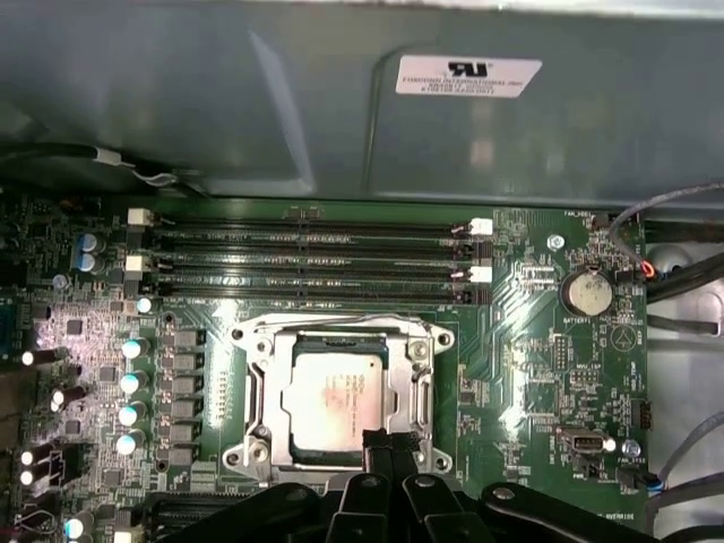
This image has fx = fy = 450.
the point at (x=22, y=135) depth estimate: 144mm.
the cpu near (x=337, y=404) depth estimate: 195mm.
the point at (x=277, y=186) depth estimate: 202mm.
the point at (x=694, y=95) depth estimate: 104mm.
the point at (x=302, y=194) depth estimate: 207mm.
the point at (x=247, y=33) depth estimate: 88mm.
